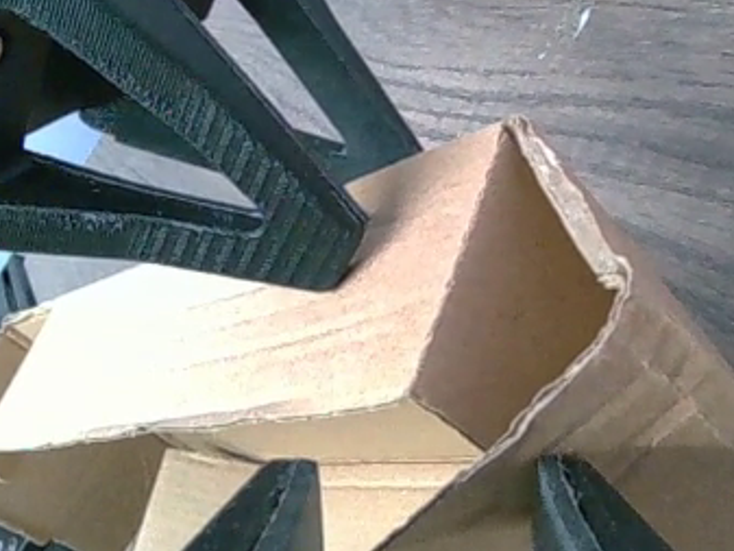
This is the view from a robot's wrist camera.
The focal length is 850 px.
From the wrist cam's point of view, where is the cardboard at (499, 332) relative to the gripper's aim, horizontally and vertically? Right 0.4 inches, then up 0.2 inches.
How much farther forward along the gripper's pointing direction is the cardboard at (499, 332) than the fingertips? 1.1 inches.
